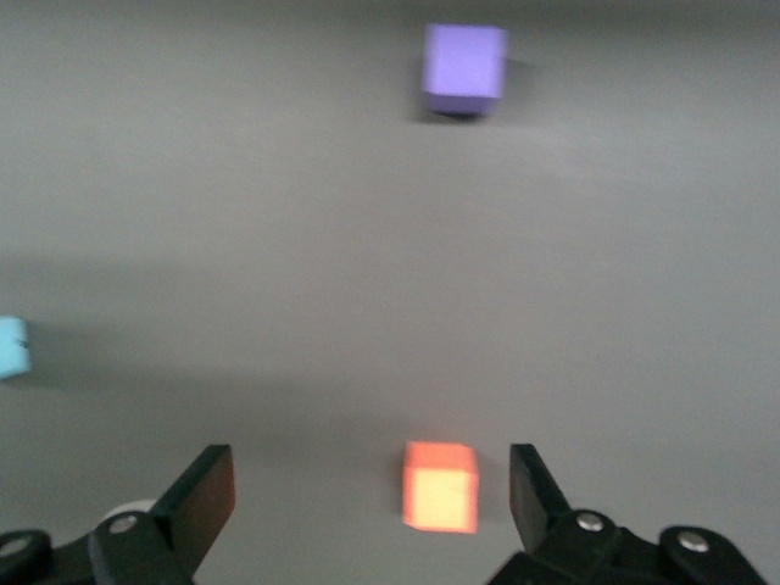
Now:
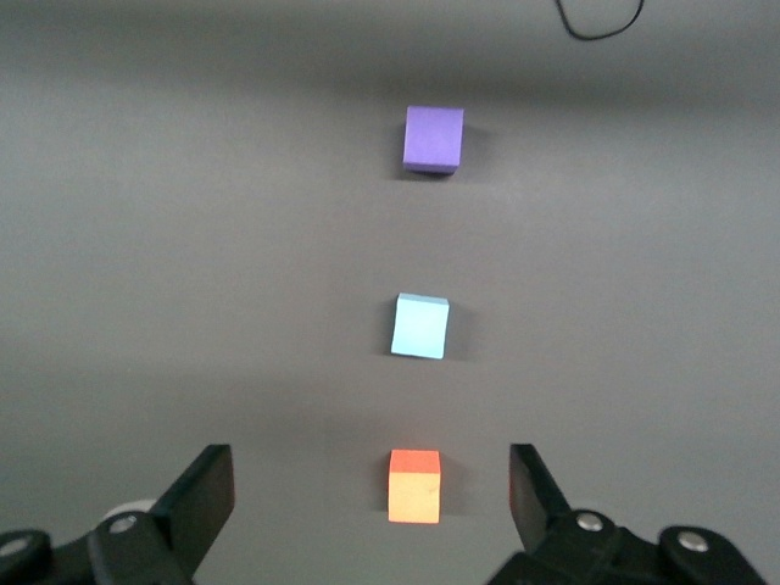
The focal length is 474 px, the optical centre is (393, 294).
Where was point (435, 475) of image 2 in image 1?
[467, 475]
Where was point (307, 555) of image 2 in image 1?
[316, 565]
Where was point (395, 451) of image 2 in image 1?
[418, 445]
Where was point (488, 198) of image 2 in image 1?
[529, 143]
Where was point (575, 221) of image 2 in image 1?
[635, 170]
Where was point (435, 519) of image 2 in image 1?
[470, 526]
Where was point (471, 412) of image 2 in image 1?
[508, 400]
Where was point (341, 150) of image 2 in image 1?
[355, 89]
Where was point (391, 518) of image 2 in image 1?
[416, 524]
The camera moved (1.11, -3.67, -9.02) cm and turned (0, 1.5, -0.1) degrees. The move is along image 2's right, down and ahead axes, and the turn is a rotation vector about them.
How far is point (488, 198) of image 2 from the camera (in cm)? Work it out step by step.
Match in image 1: (529, 143)
Lens distortion: small
With the camera's turn undone = (529, 143) rotated by (0, -1.5, 0.1) degrees = (516, 144)
Disparity in y = 144 - 198 = -54 px
Pixels from centre = 144 - 294 = -150 px
Depth = (focal length · move down - pixels from centre · move ahead) / disparity = (474 · (-3.67) - (-150) · (-9.02)) / (-54) = (-1739.58 - 1353) / (-54) = -3092.58 / (-54) = 57.3 cm
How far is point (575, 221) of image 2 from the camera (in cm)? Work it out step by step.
Match in image 1: (635, 170)
Lens distortion: small
With the camera's turn undone = (635, 170) rotated by (0, -1.5, 0.1) degrees = (620, 172)
Disparity in y = 172 - 221 = -49 px
Pixels from centre = 172 - 294 = -122 px
Depth = (focal length · move down - pixels from centre · move ahead) / disparity = (474 · (-3.67) - (-122) · (-9.02)) / (-49) = (-1739.58 - 1100.44) / (-49) = -2840.02 / (-49) = 58.0 cm
